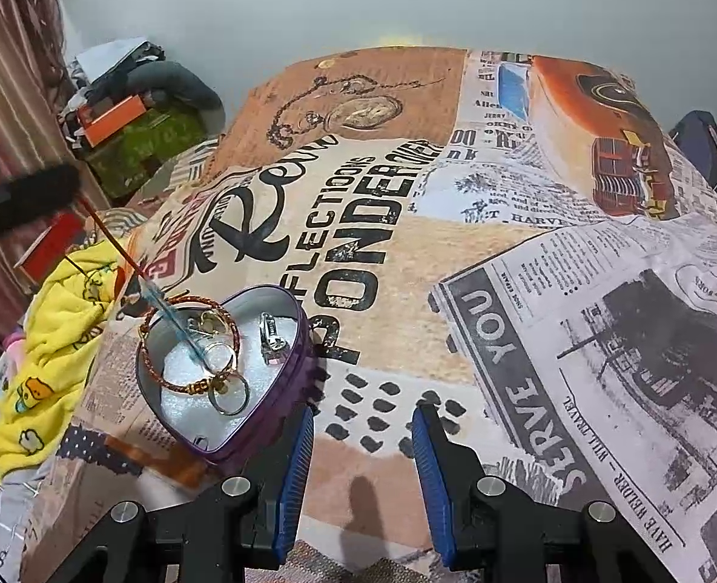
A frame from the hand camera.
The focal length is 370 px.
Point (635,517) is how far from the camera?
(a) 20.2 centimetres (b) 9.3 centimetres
(b) 9.3 centimetres
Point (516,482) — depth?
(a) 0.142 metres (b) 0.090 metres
(a) 0.142 metres
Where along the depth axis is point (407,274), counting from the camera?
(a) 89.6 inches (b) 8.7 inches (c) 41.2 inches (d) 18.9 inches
(b) 8.7 inches
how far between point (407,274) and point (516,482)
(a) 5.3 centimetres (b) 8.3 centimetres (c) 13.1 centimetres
(c) 13.1 centimetres
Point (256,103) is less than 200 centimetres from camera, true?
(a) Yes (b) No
(a) Yes
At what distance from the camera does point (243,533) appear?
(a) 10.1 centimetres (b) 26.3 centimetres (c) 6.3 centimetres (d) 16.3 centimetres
(c) 6.3 centimetres
